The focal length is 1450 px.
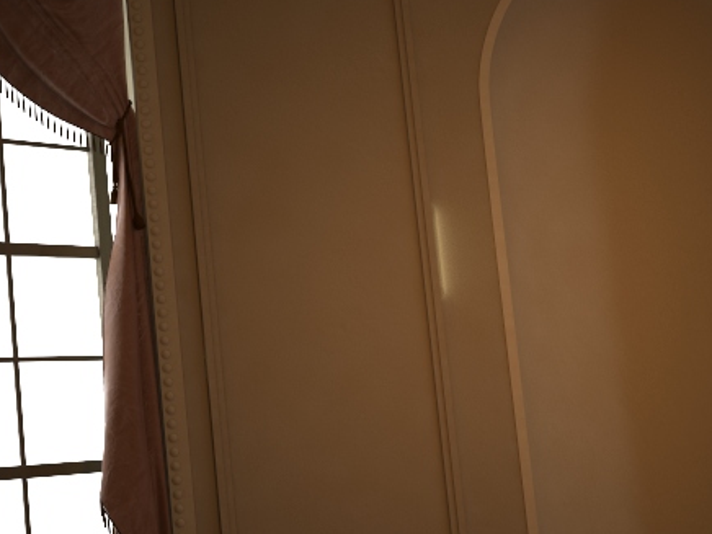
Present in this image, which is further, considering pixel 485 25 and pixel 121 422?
pixel 485 25

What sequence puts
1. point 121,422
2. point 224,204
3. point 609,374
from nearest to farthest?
point 121,422 → point 224,204 → point 609,374

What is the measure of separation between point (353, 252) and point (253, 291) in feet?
1.04

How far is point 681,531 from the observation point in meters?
4.60

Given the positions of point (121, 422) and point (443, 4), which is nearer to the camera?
point (121, 422)

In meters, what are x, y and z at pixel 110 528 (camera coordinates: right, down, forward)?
(-0.64, 0.69, 3.88)

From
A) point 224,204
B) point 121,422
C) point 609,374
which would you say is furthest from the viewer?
point 609,374

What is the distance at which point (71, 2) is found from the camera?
4.17 meters

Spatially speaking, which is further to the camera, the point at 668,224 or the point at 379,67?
the point at 668,224

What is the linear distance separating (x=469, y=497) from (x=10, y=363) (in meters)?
1.34

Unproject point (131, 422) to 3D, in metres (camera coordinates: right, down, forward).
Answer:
(-0.60, 0.42, 3.93)

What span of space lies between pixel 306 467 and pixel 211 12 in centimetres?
136

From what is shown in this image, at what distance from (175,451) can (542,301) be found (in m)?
1.30

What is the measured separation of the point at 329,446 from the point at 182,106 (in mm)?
1063

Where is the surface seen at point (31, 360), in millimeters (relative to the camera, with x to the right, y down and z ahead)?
(-896, 261, 4123)

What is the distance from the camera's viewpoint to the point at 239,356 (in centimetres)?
415

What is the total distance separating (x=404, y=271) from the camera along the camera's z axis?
4.29m

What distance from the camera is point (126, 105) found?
421 centimetres

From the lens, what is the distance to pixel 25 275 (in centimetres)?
417

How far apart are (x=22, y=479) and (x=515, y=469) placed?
1385mm

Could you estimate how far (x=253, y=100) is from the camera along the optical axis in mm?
4299

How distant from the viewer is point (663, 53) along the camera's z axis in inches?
188

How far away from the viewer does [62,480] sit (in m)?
4.12
